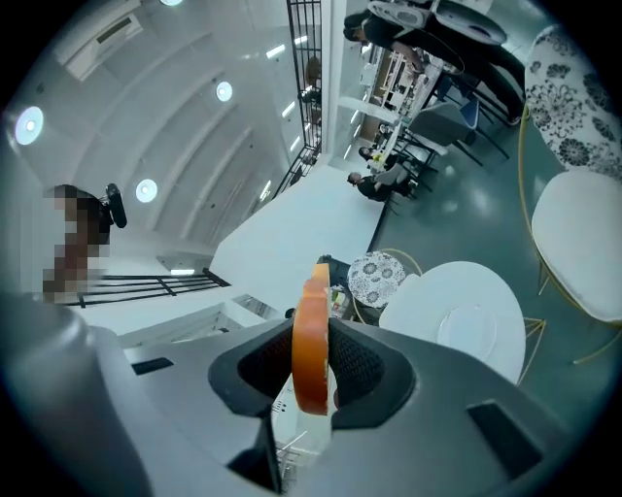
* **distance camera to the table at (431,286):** 380mm
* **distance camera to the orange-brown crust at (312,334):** 82mm
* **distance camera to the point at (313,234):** 3256mm
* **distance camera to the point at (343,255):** 3113mm
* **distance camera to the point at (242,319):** 2367mm
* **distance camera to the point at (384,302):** 932mm
